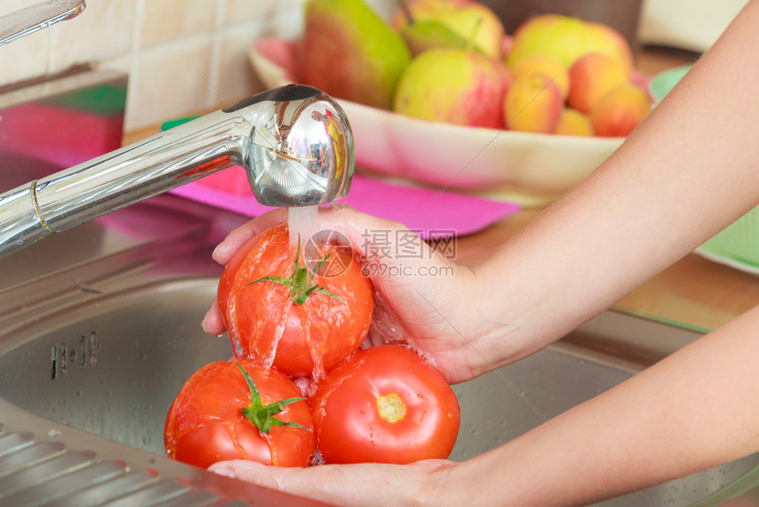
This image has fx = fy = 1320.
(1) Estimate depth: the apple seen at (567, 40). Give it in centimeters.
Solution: Approximately 102.3 cm.
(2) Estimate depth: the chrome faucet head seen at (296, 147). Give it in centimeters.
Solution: Approximately 59.8 cm.
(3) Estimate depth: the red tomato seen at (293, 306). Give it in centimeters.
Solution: Approximately 65.1 cm.
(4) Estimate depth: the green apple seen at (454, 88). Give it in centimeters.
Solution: Approximately 90.1 cm.
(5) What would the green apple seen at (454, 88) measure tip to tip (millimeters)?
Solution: Approximately 75 mm.
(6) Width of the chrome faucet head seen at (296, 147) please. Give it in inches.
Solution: Approximately 2.0 in.
